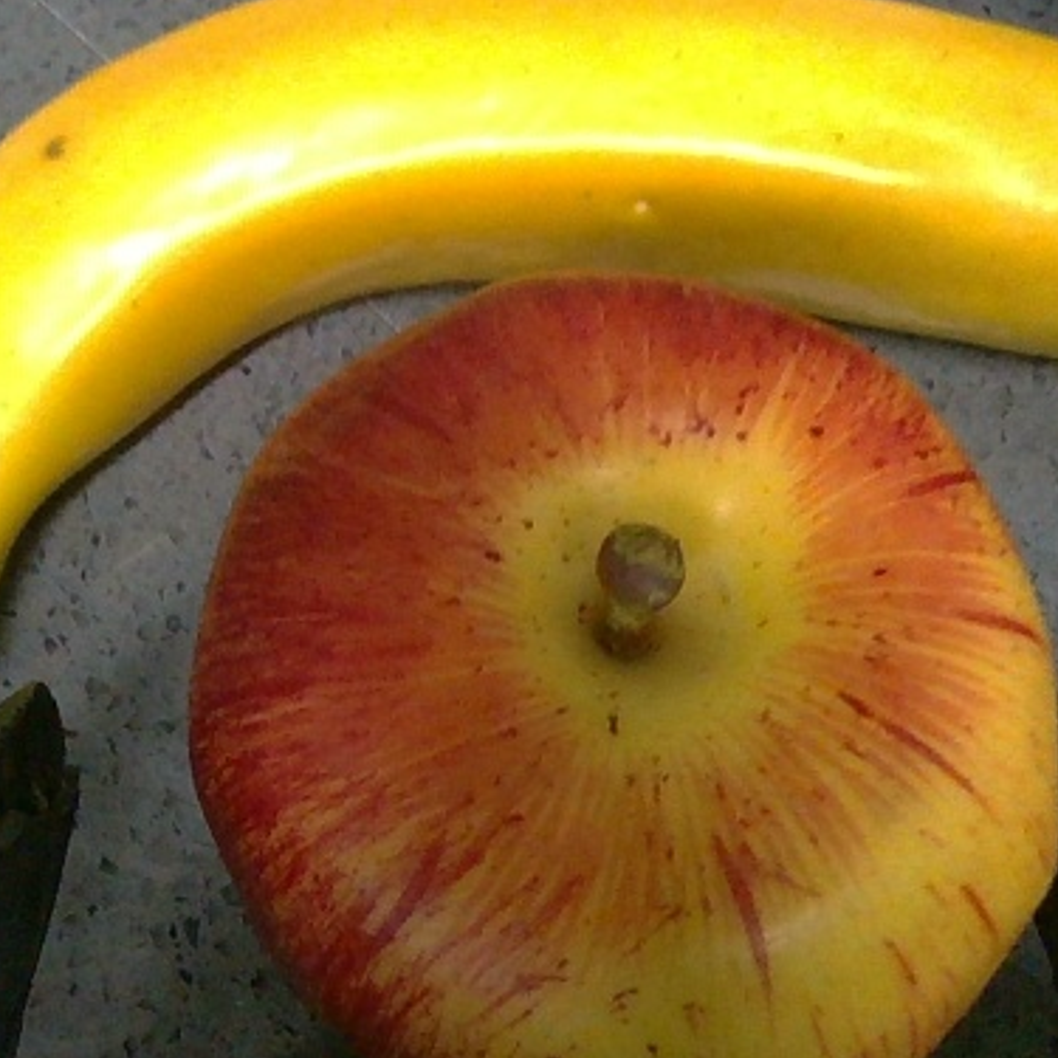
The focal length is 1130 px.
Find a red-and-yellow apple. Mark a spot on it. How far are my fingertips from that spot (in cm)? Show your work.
Where the fingertips would meet: at (509, 703), depth ≈ 10.2 cm
Red-and-yellow apple: at (639, 734), depth ≈ 7.4 cm
Ahead = object depth - fingertip depth = 7.4 - 10.2 = -2.8 cm
Right of the fingertips ≈ 0.6 cm
Down from the fingertips ≈ -0.4 cm
Total distance = sqrt(ahead^2 + right^2 + down^2) = sqrt((-2.8)^2 + 0.6^2 + (-0.4)^2) = 2.9 cm
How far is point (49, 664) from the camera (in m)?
0.145
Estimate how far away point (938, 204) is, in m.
0.131
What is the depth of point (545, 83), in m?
0.135
